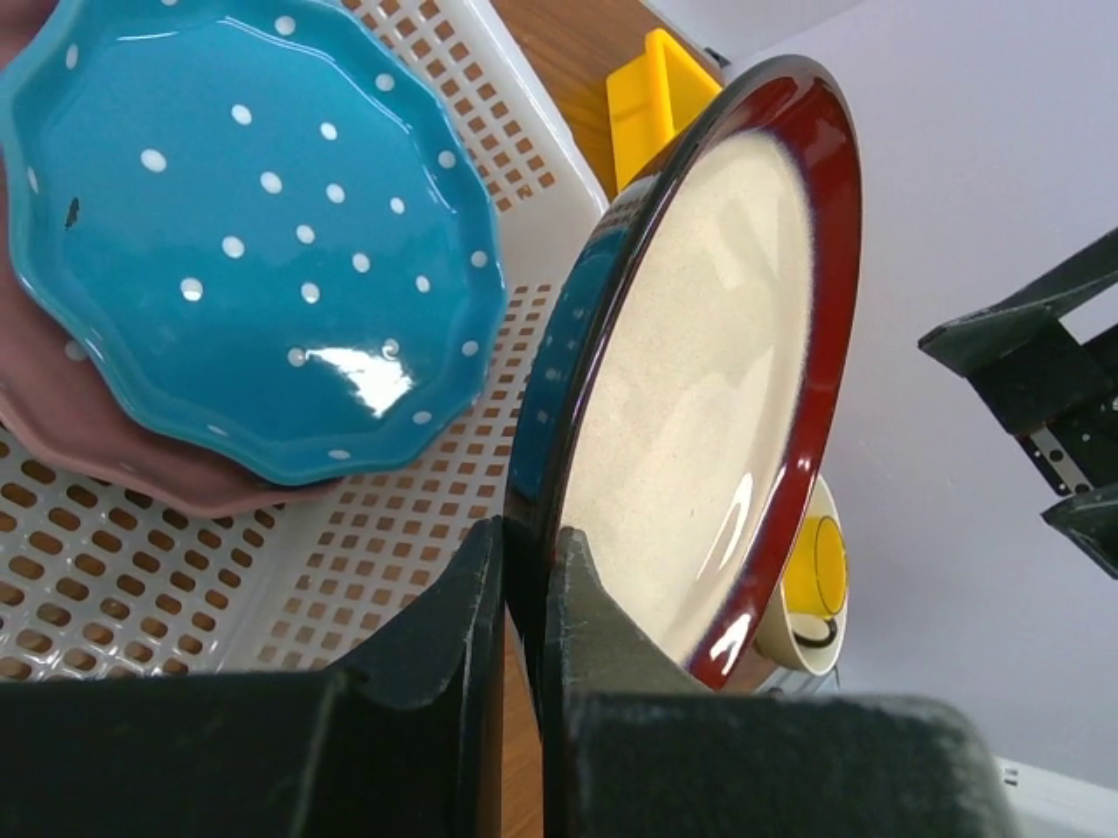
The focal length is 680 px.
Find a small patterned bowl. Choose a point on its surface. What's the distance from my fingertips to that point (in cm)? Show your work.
Where the fingertips would meet: pixel (532, 537), depth ≈ 14.8 cm
Small patterned bowl: pixel (254, 222), depth ≈ 25.7 cm
Ahead = object depth − fingertip depth = 25.7 − 14.8 = 10.9 cm
Right of the fingertips ≈ -11.2 cm
Down from the fingertips ≈ -10.1 cm
Straight-line distance = √(ahead² + right² + down²) = √(10.9² + (-11.2)² + (-10.1)²) = 18.6 cm
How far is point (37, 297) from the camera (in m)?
0.192
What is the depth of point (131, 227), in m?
0.224
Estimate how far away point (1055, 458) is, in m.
0.339
